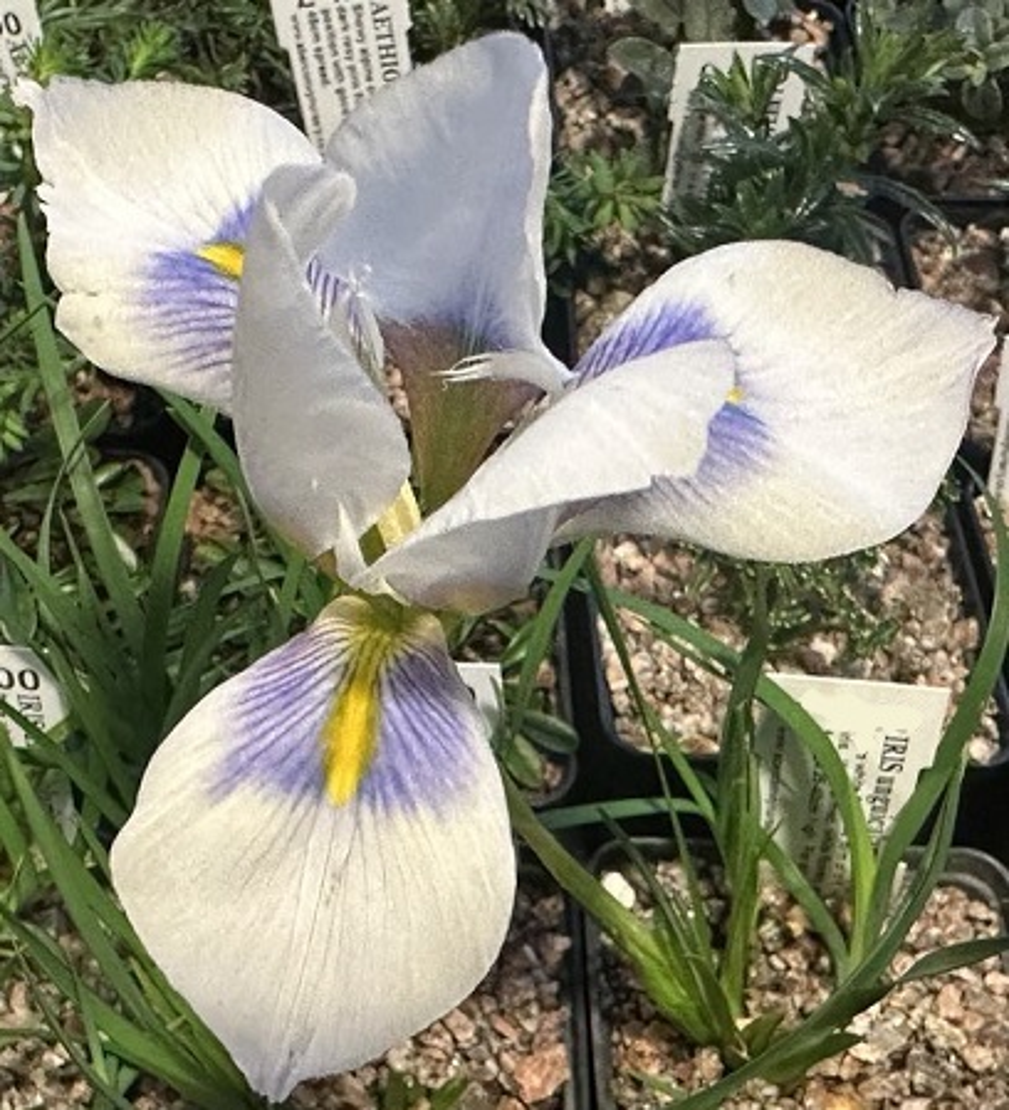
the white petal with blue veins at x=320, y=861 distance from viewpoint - 19 cm
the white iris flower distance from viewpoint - 19 cm
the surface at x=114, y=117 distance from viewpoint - 22 cm
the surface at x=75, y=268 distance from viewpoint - 22 cm
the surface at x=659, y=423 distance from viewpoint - 19 cm
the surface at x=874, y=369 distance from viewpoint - 21 cm
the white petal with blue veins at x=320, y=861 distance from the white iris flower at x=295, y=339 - 4 cm
